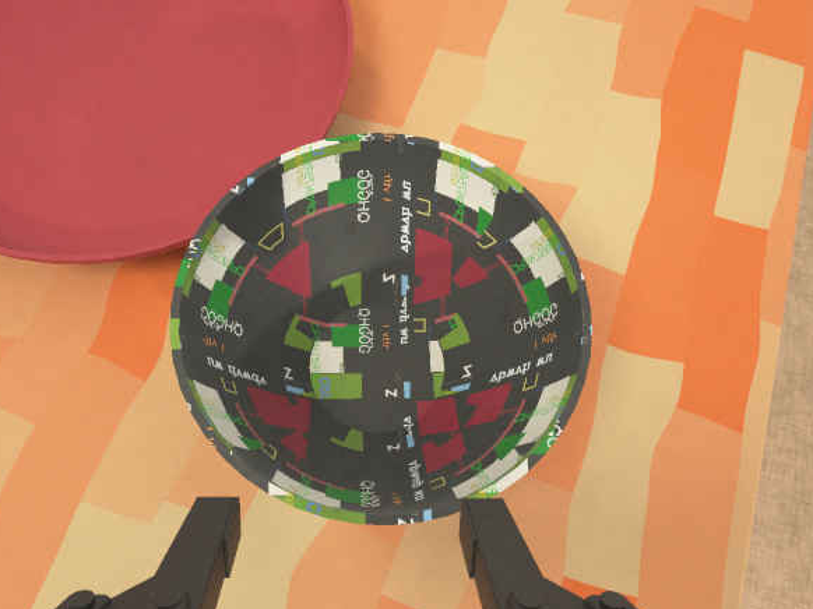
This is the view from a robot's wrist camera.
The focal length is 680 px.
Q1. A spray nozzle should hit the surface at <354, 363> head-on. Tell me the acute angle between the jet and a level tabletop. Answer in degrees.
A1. 90

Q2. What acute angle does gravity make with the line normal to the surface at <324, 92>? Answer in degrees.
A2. 37

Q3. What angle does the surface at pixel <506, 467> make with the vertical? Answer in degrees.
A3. 17

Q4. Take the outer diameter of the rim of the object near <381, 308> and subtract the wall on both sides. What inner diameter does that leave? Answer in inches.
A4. 5

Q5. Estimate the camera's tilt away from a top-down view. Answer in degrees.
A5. 23

